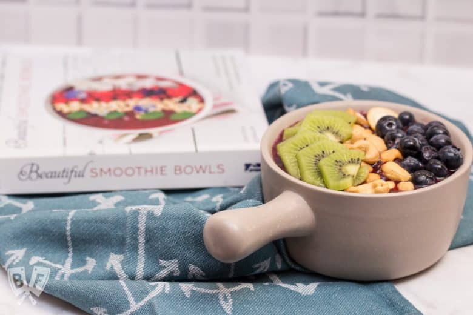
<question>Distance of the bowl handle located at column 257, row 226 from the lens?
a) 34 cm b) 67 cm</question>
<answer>b</answer>
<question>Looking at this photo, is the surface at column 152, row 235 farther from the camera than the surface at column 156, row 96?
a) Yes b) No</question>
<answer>b</answer>
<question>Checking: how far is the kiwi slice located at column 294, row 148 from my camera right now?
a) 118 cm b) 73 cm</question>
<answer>b</answer>
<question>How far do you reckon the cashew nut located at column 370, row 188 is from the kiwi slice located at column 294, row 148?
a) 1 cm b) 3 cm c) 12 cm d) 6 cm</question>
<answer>d</answer>
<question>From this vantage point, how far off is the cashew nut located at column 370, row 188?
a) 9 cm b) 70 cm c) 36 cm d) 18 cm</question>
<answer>b</answer>
